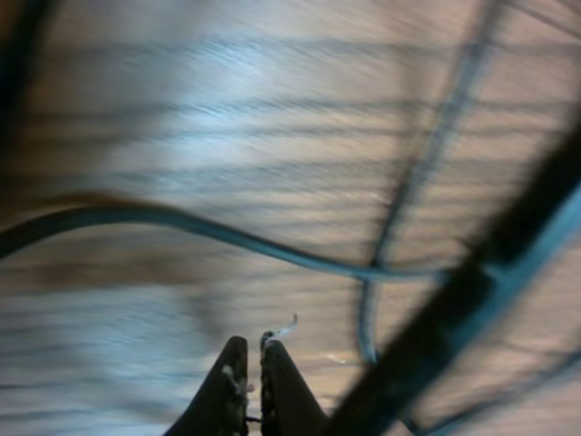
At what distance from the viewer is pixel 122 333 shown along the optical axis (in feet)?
0.34

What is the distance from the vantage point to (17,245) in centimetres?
8.6

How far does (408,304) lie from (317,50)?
0.312 ft

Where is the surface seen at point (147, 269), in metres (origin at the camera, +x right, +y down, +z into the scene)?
(-0.038, 0.014, 0.102)

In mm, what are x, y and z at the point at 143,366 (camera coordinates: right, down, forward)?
(-42, 42, 109)

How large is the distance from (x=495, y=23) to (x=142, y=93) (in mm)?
112

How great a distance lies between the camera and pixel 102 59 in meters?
0.08

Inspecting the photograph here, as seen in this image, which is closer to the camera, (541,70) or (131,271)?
(131,271)

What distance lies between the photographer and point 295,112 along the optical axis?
108 mm

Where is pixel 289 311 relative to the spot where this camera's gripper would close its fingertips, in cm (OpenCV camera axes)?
(0.8, -0.4, 3.1)

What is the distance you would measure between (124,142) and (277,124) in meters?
0.04

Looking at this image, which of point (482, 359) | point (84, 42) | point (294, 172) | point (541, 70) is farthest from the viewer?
point (482, 359)

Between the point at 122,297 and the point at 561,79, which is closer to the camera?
the point at 122,297

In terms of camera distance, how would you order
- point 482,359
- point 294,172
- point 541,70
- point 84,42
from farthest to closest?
point 482,359 → point 541,70 → point 294,172 → point 84,42

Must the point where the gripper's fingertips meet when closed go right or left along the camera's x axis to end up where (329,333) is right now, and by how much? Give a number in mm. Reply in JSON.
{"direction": "right", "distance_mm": 22}

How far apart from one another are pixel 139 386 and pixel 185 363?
0.01m

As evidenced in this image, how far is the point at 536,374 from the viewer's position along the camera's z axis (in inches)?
8.03

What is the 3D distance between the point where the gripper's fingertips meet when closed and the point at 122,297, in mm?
39

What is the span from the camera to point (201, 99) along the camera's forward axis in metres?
0.10

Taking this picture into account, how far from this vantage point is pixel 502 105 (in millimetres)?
141

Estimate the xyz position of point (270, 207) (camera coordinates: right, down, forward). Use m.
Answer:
(-0.006, -0.003, 0.113)

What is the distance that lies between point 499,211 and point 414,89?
6.5 cm

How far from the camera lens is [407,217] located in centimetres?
13.6

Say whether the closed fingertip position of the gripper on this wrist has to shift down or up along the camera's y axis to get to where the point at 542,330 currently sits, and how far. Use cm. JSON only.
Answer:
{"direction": "down", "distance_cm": 1.9}

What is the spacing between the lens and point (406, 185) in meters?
0.13

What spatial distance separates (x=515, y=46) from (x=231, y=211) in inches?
4.30

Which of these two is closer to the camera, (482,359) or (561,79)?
(561,79)
